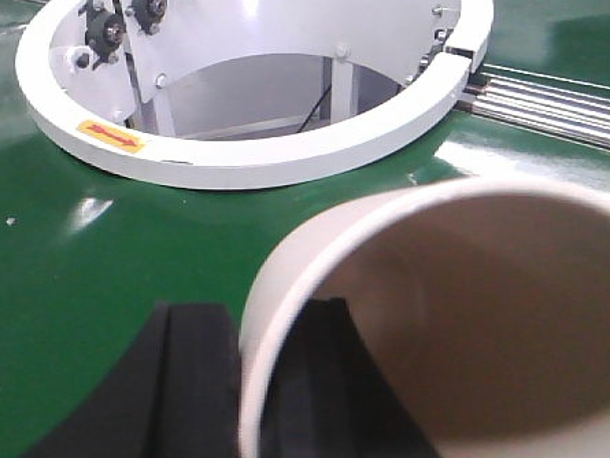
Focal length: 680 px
Tell me the distance between the camera and pixel 346,62.
The camera is 1.215 m from pixel 346,62.
Where along the depth axis is pixel 265,199, counting from the camera?
0.669 m.
Which is nearer in depth, pixel 10,311 or pixel 442,184?
Pixel 442,184, by the look of it.
Which of pixel 8,373 or pixel 446,183 is the shorter distance from the camera?
Pretty sure it's pixel 446,183.
Taking depth into account, what's the distance between pixel 346,62 and pixel 8,373?
My estimate is 0.858 m.
